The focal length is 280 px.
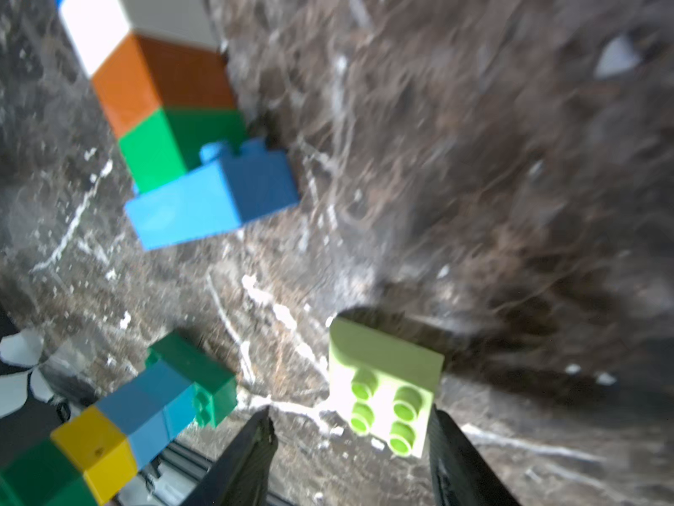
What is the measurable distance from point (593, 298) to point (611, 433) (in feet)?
0.147

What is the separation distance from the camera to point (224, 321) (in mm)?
174

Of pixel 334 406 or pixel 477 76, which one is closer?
pixel 477 76

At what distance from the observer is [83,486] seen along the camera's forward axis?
138 mm

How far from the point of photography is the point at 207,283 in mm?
169

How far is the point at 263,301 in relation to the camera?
14.8 centimetres

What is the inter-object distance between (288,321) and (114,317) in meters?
0.217

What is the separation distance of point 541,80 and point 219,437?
29.4cm

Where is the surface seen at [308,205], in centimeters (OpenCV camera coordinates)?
(-1.1, -1.7, 11.3)

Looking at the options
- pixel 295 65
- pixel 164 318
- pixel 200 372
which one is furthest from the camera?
pixel 164 318

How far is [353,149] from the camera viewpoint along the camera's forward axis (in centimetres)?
9.6

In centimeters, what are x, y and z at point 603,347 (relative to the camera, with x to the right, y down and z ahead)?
(7.6, 2.5, 7.8)

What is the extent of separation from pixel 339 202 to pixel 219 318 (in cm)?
11.5

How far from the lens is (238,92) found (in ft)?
0.365

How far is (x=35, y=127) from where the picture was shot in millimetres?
207

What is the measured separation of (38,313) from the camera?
1.306 ft

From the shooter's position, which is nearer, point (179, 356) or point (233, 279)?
point (233, 279)
